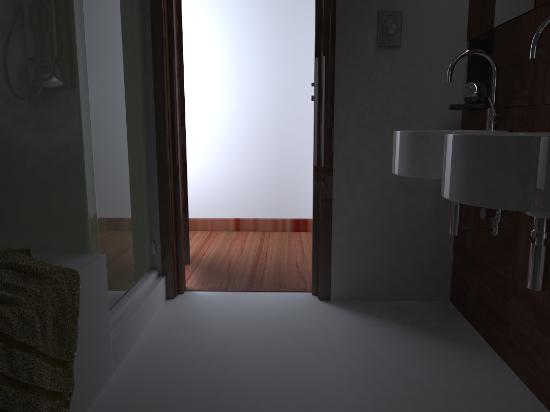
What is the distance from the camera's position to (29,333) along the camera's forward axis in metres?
1.09

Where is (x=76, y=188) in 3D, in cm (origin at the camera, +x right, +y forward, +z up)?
(-68, 162, 6)

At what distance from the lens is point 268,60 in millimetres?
3779

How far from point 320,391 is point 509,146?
1012 mm

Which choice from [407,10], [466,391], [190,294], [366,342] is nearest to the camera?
[466,391]

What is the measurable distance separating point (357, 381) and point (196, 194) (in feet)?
8.51

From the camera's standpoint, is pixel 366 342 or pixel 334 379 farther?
pixel 366 342

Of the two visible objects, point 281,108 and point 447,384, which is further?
point 281,108

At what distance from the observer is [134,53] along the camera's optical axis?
2.12m

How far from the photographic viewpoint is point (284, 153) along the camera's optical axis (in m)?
3.90

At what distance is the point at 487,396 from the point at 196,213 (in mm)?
2845

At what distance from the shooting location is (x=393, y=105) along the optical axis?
7.44 ft

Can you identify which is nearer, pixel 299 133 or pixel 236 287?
pixel 236 287

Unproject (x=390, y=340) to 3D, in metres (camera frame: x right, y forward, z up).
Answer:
(0.48, 1.99, -0.56)

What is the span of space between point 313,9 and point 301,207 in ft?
5.14

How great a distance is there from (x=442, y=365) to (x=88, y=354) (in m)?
1.26

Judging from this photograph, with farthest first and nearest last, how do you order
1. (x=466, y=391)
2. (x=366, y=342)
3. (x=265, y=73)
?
1. (x=265, y=73)
2. (x=366, y=342)
3. (x=466, y=391)

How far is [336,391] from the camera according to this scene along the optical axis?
161 cm

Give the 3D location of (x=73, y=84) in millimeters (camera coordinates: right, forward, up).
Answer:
(-662, 1562, 399)

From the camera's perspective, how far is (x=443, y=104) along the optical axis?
2.26 m

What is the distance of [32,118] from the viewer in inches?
62.5

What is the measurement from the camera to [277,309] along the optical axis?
91.7 inches

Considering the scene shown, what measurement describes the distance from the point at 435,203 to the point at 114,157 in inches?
59.2
